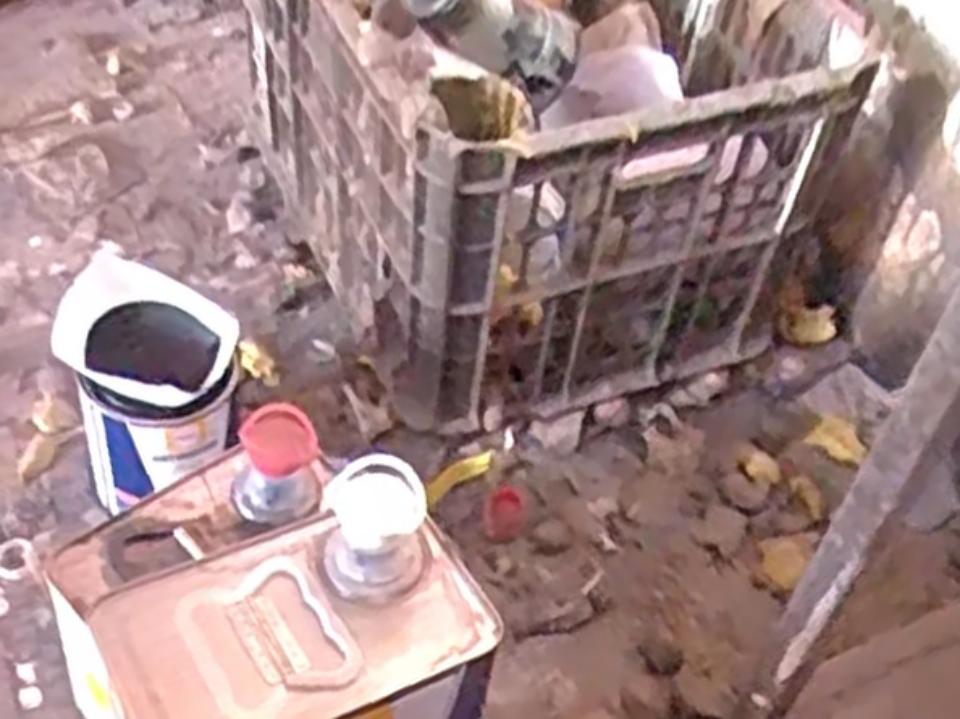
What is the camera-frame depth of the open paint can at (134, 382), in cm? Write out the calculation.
Opposite edges: (114, 248), (114, 517)
True span parallel to the image plane ≈ 18.8 cm
Span in pixels = 517 - 248 = 269 px
Focal length ≈ 1180 px
Depth = focal length × true span / span in pixels = 1180 × 18.8 / 269 = 82.5 cm
